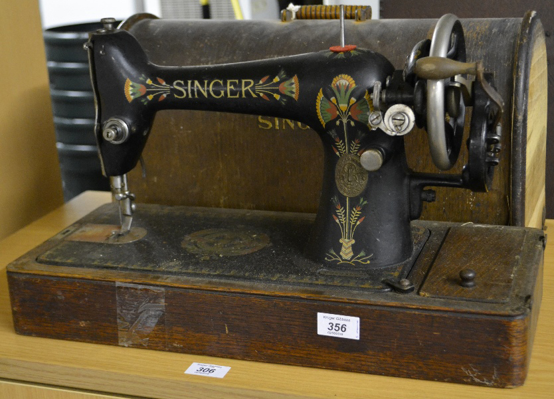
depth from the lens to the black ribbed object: 1.481 metres
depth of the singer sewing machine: 1.019 metres
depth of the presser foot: 1.097 metres
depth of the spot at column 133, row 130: 1.041 metres
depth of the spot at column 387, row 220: 0.980 metres
